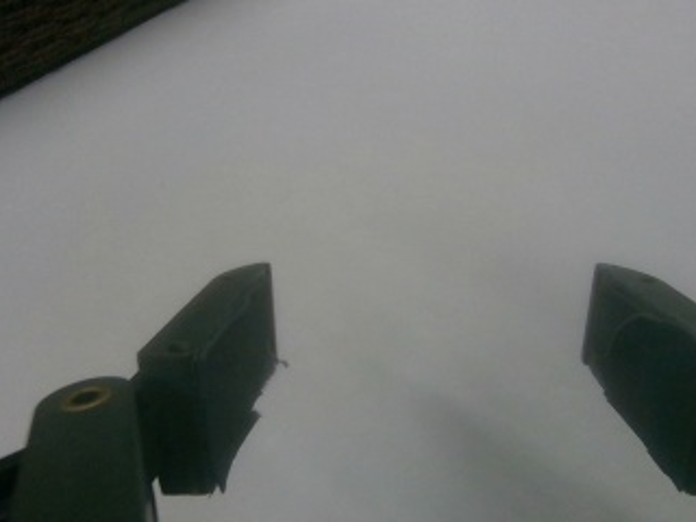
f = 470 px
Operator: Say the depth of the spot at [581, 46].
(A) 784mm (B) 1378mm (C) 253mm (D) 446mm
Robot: C
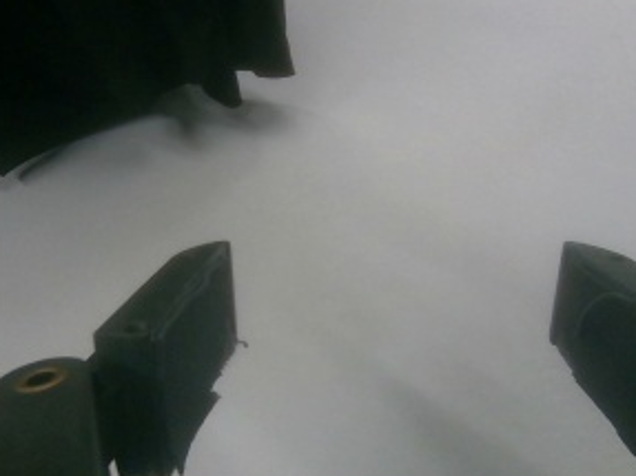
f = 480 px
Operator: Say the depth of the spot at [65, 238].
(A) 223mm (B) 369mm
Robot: A
